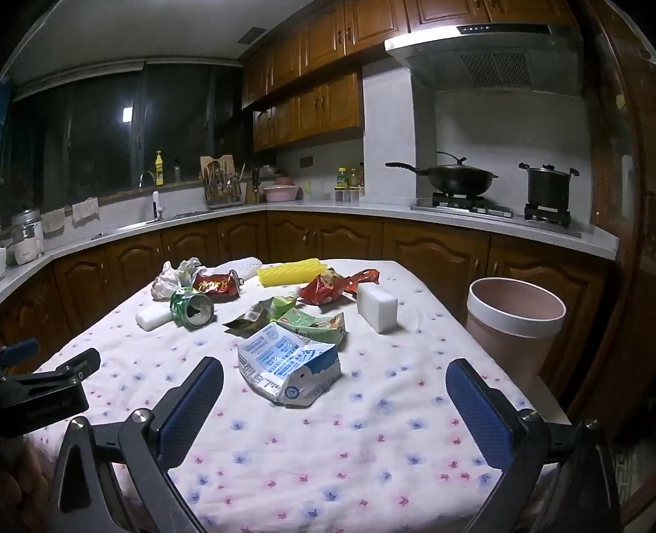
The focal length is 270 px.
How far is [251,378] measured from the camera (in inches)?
10.13

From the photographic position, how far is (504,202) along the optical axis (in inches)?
45.00

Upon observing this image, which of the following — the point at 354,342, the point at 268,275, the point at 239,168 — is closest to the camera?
the point at 354,342

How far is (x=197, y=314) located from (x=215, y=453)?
0.26 meters

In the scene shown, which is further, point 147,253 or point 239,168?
point 239,168

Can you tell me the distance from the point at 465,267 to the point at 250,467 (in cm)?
91.6

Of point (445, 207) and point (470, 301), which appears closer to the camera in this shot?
point (470, 301)

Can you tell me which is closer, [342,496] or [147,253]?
[342,496]

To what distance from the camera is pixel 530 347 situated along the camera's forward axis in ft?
1.04

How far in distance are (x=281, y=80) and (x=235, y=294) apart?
5.771ft

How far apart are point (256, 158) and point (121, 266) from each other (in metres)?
1.58

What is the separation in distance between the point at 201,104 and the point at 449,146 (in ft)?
6.57

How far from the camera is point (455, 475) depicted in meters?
0.14

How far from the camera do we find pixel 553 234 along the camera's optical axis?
0.60m

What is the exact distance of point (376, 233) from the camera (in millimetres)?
1129

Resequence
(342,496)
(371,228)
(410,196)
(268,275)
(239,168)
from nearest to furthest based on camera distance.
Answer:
(342,496), (268,275), (371,228), (410,196), (239,168)

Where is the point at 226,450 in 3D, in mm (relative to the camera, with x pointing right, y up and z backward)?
(-87, -154, -172)

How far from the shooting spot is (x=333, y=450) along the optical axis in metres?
0.18

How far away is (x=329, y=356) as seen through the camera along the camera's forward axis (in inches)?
10.35

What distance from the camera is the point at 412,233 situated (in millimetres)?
1002

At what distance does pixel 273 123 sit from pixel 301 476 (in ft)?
7.32

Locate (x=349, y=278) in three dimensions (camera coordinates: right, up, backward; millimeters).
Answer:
(40, -22, -493)

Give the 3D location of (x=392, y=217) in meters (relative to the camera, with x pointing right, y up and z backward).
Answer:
(0.264, 0.202, -1.056)
